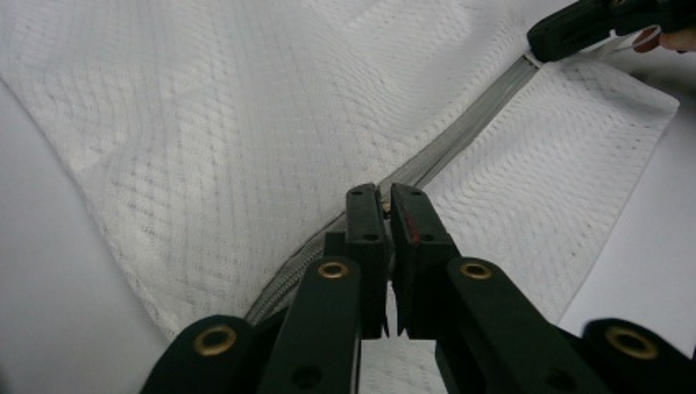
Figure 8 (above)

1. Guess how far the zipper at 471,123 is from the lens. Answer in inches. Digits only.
7.8
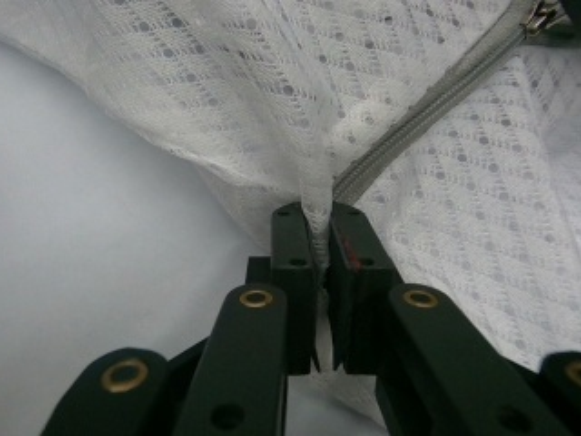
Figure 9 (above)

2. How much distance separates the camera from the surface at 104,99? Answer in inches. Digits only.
3.8
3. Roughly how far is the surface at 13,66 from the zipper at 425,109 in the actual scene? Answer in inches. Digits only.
6.0
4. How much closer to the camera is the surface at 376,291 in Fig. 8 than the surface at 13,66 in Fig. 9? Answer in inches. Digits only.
2.6
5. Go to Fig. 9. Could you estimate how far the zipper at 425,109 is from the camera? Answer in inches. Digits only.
5.1
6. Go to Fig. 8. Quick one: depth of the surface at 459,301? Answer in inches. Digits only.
2.5
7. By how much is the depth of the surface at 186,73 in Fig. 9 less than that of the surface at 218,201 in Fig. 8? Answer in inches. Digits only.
2.1
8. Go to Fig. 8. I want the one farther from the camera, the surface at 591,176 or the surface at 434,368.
surface at 591,176
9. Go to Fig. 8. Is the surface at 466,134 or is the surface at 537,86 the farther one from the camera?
surface at 537,86
